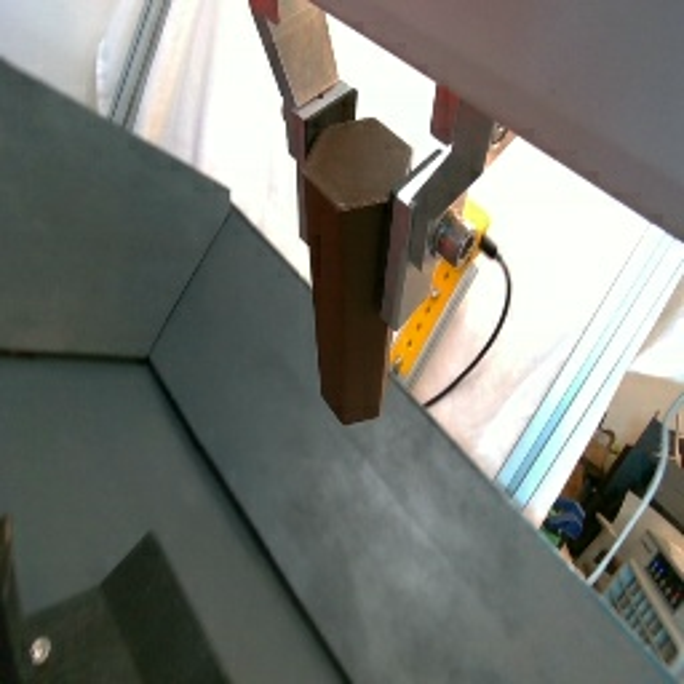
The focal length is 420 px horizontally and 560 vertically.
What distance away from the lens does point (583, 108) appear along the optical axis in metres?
0.06

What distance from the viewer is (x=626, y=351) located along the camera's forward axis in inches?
17.13

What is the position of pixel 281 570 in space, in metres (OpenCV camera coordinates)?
(-0.048, 0.156, 0.383)

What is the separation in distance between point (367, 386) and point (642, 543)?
2170mm

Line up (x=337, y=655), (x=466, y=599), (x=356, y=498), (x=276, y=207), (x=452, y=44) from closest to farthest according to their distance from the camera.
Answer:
(x=452, y=44), (x=337, y=655), (x=466, y=599), (x=356, y=498), (x=276, y=207)

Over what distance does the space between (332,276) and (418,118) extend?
22.72 inches

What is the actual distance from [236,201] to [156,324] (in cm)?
36.0

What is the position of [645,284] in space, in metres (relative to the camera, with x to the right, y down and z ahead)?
(0.329, -0.048, 0.438)

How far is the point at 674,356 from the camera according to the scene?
0.43 meters

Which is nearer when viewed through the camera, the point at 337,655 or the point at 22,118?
the point at 337,655

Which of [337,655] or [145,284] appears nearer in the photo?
[337,655]

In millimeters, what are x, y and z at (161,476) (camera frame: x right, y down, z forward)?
(-161, 93, 390)

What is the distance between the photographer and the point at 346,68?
0.72 metres

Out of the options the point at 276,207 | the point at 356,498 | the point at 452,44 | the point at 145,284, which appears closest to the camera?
the point at 452,44

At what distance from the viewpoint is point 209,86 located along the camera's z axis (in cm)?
89.1

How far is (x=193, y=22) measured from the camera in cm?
87.0

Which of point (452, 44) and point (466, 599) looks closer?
point (452, 44)

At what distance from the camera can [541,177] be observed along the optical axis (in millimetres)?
527

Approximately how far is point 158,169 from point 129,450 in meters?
0.28

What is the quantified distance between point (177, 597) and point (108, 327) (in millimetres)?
271

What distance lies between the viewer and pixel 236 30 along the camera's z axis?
865 millimetres

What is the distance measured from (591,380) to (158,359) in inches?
19.15

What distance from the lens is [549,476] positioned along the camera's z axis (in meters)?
0.47
